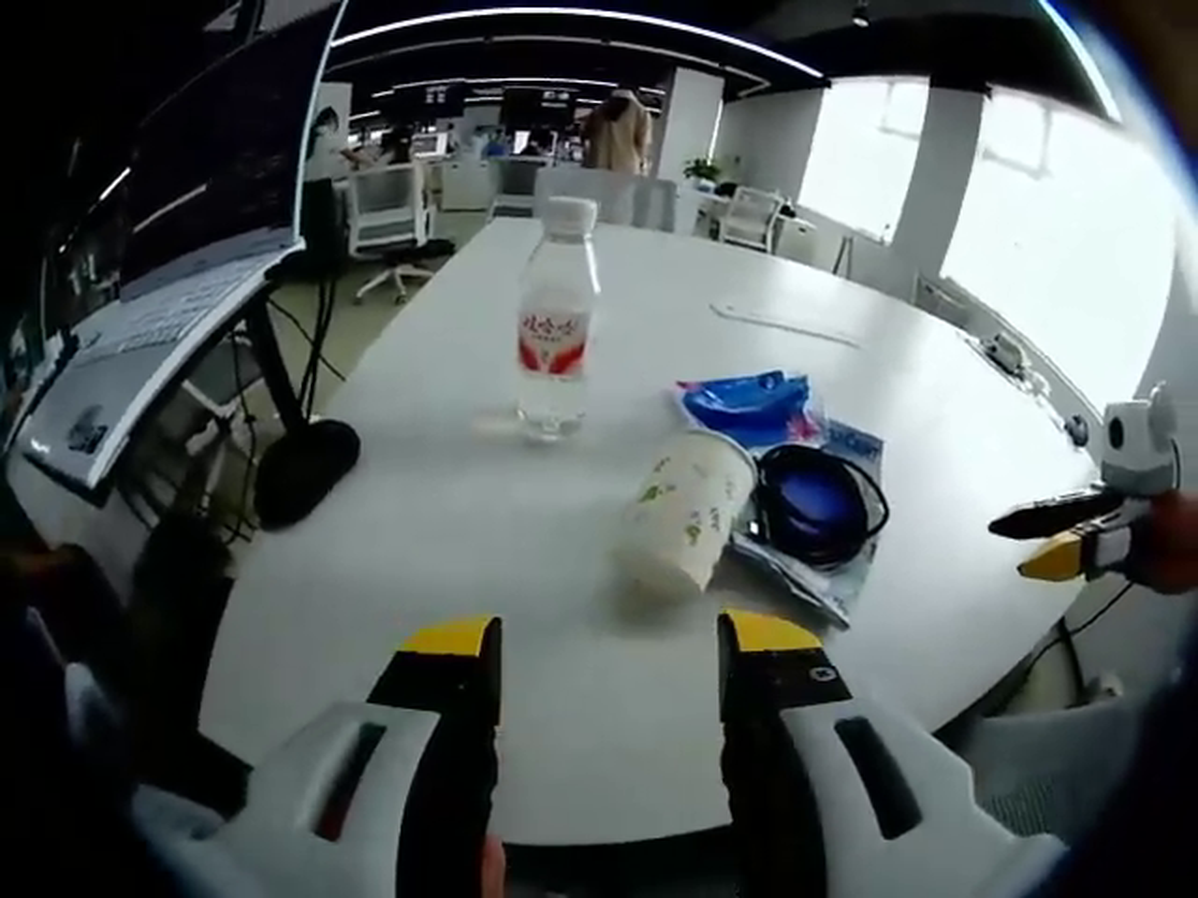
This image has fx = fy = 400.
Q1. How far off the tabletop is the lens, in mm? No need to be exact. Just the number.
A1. 202

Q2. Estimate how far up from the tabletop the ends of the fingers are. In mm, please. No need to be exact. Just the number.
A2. 81

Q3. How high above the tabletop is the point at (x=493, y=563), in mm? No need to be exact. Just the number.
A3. 0

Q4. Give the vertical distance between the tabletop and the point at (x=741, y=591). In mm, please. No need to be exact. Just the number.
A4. 0

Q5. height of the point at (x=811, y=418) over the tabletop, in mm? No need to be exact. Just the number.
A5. 25

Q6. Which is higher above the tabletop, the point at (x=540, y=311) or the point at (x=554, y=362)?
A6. point at (x=540, y=311)

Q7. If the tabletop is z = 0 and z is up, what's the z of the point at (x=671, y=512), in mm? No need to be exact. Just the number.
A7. 54

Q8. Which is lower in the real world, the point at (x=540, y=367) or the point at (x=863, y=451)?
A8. point at (x=863, y=451)

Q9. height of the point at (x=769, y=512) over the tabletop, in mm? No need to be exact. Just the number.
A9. 19

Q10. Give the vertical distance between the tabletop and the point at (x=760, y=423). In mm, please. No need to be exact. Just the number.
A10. 19

